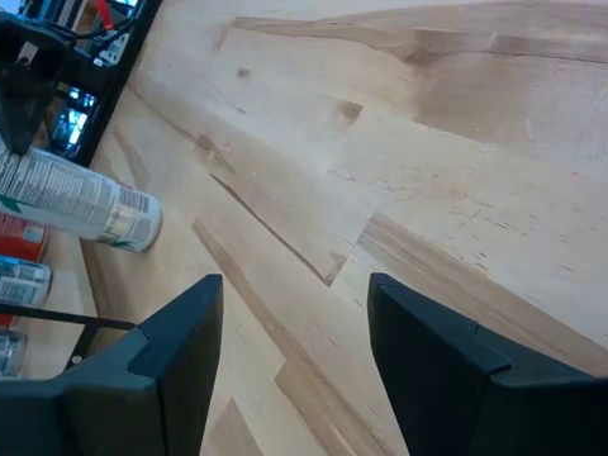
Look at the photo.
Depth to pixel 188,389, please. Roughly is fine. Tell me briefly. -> Depth: 3 inches.
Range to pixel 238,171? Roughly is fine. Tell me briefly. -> 12 inches, roughly.
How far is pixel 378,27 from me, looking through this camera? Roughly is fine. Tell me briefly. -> Estimated at 9 inches.
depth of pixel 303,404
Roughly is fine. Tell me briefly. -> Estimated at 8 inches.
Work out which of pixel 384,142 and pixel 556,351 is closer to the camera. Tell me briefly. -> Pixel 556,351, I think.
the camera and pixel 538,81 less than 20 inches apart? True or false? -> true
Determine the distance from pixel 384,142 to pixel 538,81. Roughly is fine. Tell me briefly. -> The distance is about 3 inches.
